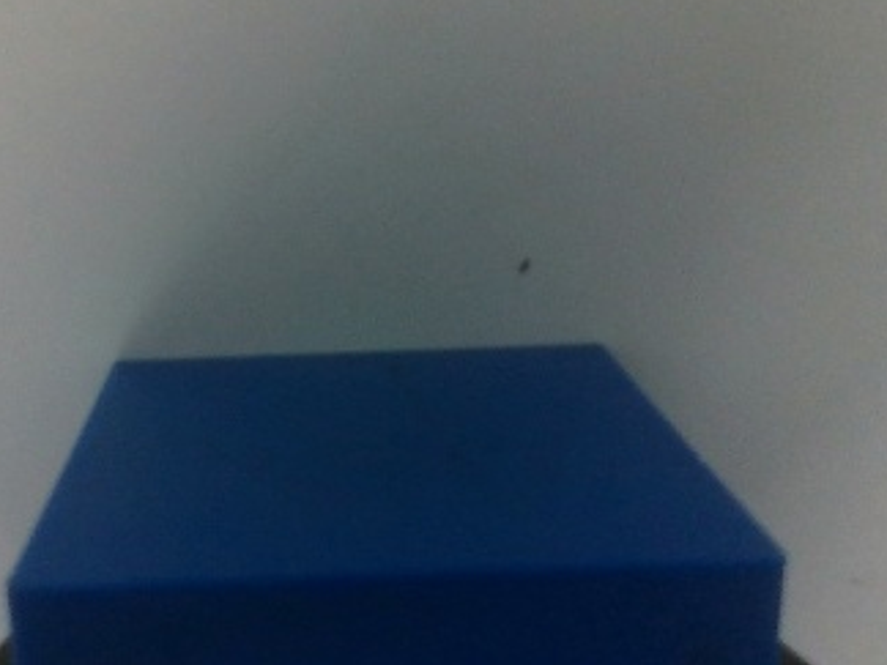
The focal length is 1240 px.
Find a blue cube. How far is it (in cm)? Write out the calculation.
Position in the image: (398, 581)
Endpoints: (12, 604), (778, 604)
Apparent size = 778 - 12 = 766 px
Physical size ~ 5.3 cm
Depth = focal length * physical size / apparent size = 1240 * 5.3 / 766 = 8.6 cm
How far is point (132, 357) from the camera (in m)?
0.125
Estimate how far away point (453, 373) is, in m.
0.121
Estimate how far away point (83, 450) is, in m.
0.107
